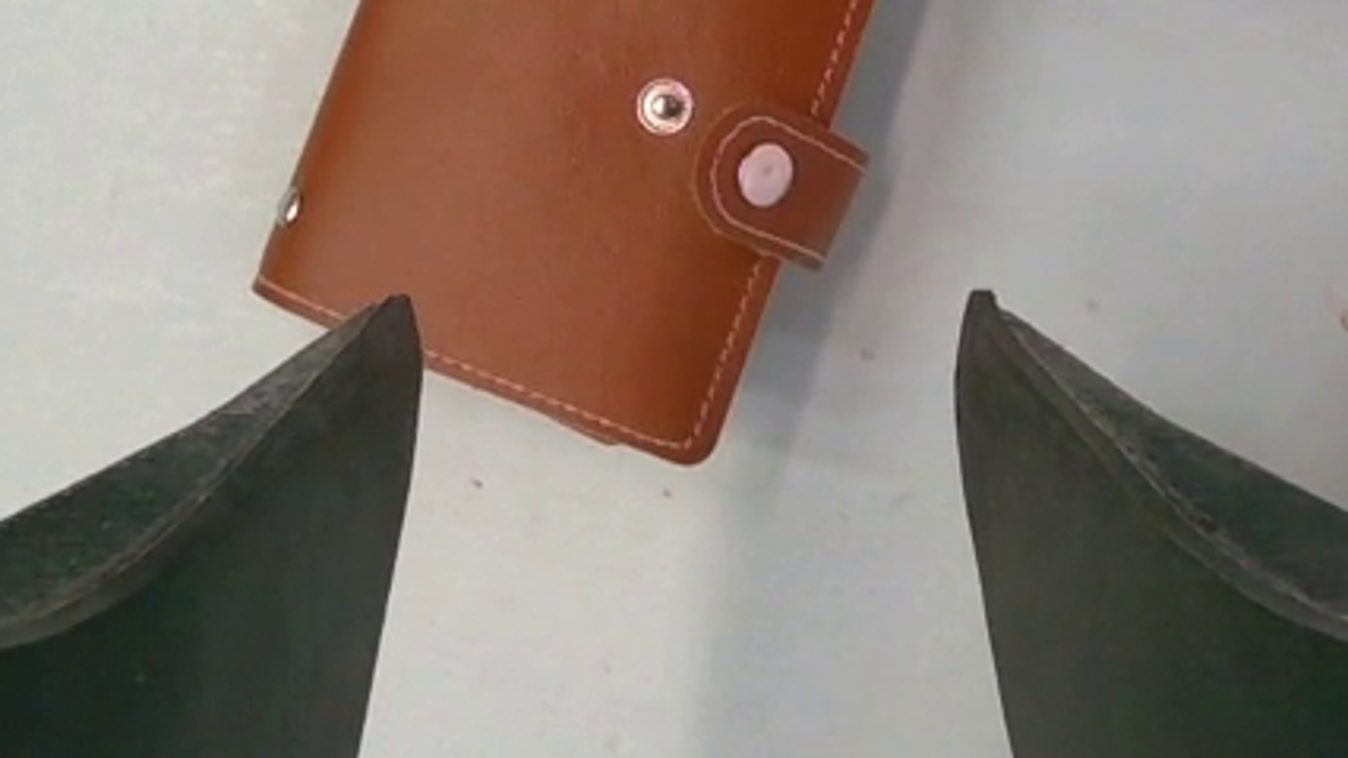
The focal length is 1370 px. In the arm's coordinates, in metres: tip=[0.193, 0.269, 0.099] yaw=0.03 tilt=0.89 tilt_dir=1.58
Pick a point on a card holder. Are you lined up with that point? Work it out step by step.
Card holder: pixel (579, 162)
Spot straight below the gripper: (671, 288)
Error right in the image: about -0.014 m
Error up in the image: about 0.019 m
Image right, in the arm's axes = (cos(yaw), sin(yaw)) = (cos(0.03), sin(0.03)) = (1.000, 0.030)
Image up, in the arm's axes = (-sin(yaw), cos(yaw)) = (-0.030, 1.000)
Move = error right * image right + error up * image up = -0.014 * (1.000, 0.030) + 0.019 * (-0.030, 1.000) = (-0.015, 0.019) m
Goal = tip + move = (0.193, 0.269) + (-0.015, 0.019) = (0.178, 0.288) m
Length of the move = sqrt((-0.015)^2 + 0.019^2) = 0.024 m
Lined up (within 0.02 m)? 0.024 >= 0.02, so no
